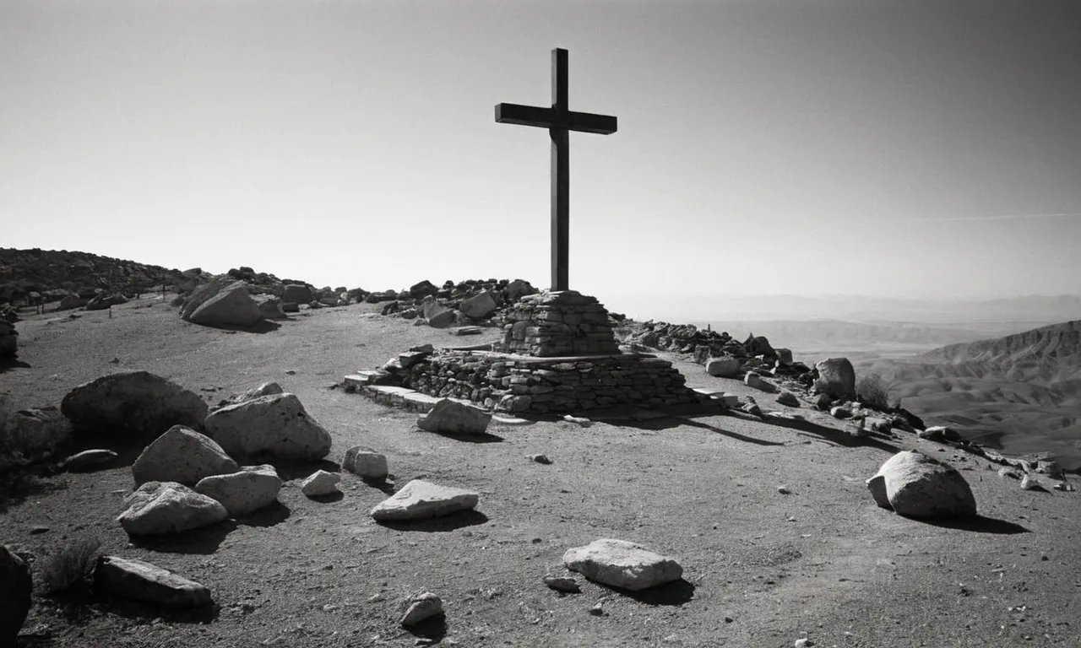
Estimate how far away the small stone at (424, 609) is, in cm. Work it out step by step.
Edges: (399, 621), (443, 603)
Actual size ~ 25.9 cm
Apparent size = sqrt((443 - 399)**2 + (621 - 603)**2) = 48 px
Focal length ~ 680 px
Depth = focal length * actual size / apparent size = 680 * 25.9 / 48 = 366.9 cm
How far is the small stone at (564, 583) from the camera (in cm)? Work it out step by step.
Edges: (545, 584), (579, 585)
Actual size ~ 20.7 cm
Apparent size = sqrt((579 - 545)**2 + (585 - 584)**2) = 34 px
Depth = focal length * actual size / apparent size = 680 * 20.7 / 34 = 414.0 cm
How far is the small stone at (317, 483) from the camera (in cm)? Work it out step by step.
Edges: (301, 483), (339, 483)
Actual size ~ 33.1 cm
Apparent size = 339 - 301 = 38 px
Depth = focal length * actual size / apparent size = 680 * 33.1 / 38 = 592.3 cm
